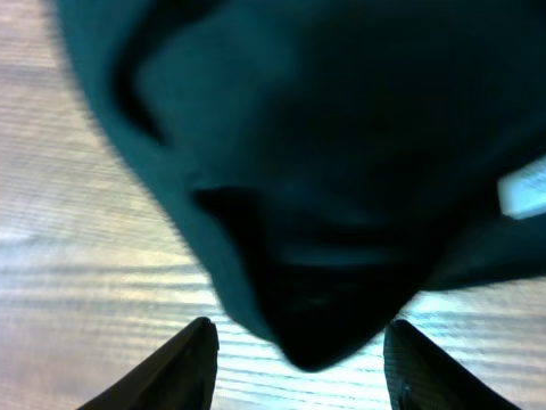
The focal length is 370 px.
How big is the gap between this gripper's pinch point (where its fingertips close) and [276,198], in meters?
0.09

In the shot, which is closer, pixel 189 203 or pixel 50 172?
pixel 189 203

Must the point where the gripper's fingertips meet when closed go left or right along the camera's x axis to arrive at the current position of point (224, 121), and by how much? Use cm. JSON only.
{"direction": "left", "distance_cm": 2.8}

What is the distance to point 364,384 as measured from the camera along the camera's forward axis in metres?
0.19

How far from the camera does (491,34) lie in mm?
127

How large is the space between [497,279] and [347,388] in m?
0.10

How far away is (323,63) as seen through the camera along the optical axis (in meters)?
0.15

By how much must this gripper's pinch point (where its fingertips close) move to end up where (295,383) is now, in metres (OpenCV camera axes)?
(0.006, 0.064, 0.108)

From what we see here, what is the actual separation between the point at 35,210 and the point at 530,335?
0.858 ft

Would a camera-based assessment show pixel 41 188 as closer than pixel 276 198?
No

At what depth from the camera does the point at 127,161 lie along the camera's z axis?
188 mm

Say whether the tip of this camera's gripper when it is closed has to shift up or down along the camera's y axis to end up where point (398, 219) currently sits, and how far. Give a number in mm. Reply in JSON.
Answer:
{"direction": "up", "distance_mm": 28}

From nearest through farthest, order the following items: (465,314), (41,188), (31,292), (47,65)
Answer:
(465,314)
(47,65)
(41,188)
(31,292)

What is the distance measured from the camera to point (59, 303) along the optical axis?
23.4 cm

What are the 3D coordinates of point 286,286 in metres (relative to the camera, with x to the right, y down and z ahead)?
(0.007, 0.040, 0.184)

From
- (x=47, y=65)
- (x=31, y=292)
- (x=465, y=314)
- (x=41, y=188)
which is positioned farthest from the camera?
(x=31, y=292)

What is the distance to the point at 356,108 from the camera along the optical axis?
0.491 feet

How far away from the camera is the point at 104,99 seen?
0.18m

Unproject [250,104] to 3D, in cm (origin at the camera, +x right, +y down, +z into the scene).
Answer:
(-0.9, -4.4, 16.2)

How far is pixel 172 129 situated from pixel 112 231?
7.0 cm

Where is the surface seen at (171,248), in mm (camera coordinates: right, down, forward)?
(-53, 23, 198)

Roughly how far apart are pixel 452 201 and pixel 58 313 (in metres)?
0.24

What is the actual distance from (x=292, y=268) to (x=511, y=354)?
109 mm

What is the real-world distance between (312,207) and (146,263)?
3.87 inches

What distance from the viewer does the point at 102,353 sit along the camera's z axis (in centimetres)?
23.7

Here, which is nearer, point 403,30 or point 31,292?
point 403,30

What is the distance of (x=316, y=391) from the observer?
200 mm
